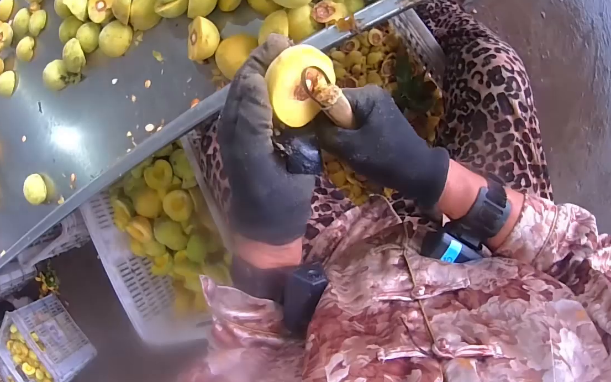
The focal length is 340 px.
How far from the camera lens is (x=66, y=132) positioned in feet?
1.691

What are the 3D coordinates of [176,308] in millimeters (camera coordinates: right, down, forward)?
(-341, 324, 835)

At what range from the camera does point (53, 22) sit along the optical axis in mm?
498

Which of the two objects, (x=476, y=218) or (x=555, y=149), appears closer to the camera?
(x=476, y=218)

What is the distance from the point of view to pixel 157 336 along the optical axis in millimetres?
727

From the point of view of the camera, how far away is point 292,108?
0.275 m

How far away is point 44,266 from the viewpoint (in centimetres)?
107.8

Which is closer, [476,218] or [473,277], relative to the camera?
[473,277]

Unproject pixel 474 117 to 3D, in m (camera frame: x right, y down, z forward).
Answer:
(0.226, -0.094, 0.403)

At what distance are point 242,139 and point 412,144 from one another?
0.451 ft

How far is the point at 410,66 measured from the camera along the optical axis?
61.8 centimetres

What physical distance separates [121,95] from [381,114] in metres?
0.424

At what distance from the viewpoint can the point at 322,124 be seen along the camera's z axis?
0.300 metres

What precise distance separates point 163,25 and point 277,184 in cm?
35.9

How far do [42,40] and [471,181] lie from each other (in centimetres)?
79.0

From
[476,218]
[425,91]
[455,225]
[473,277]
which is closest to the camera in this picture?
[473,277]

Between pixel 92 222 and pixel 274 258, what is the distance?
59.4 centimetres

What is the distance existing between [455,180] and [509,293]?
0.109m

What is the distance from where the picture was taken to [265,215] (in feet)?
0.915

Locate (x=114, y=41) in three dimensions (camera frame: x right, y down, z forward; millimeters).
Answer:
(-298, -233, 435)

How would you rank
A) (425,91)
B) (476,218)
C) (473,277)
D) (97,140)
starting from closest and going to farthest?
1. (473,277)
2. (476,218)
3. (97,140)
4. (425,91)

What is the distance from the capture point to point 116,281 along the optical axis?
2.248 feet

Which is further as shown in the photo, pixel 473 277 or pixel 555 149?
pixel 555 149
